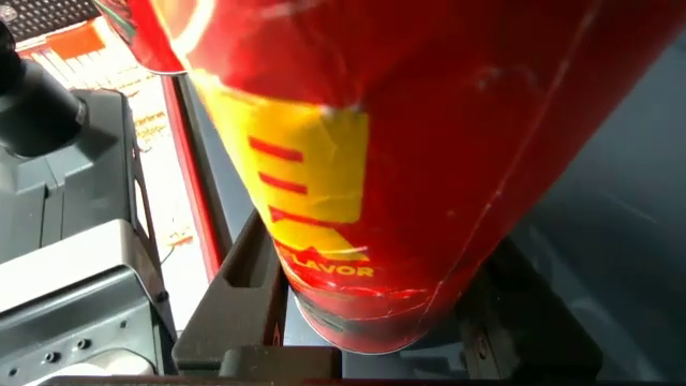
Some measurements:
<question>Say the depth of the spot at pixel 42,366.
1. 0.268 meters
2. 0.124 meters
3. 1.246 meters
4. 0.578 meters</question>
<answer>1.</answer>
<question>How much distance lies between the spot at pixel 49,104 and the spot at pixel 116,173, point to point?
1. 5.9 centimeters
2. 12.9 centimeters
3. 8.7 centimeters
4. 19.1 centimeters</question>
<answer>3.</answer>
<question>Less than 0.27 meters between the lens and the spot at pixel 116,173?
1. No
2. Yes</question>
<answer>1.</answer>
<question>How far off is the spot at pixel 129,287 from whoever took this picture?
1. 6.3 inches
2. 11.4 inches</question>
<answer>2.</answer>
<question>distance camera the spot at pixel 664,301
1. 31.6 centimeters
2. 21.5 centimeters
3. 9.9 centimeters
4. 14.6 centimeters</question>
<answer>4.</answer>
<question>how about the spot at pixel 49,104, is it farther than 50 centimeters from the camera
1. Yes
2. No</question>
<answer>2.</answer>
